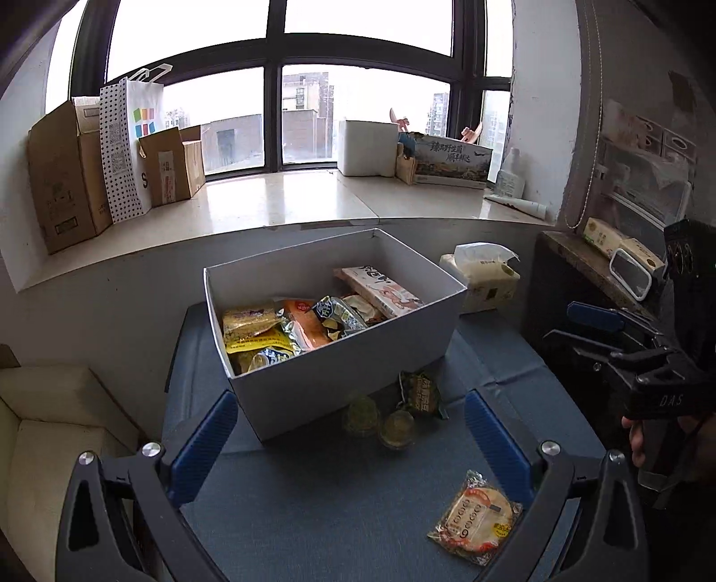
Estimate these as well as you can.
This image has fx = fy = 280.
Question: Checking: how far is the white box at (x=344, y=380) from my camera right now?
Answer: About 28.8 centimeters

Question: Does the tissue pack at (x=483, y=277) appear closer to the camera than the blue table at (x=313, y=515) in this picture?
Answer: No

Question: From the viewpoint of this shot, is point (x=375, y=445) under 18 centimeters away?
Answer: No

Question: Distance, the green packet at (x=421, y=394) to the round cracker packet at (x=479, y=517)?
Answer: About 16.2 centimeters

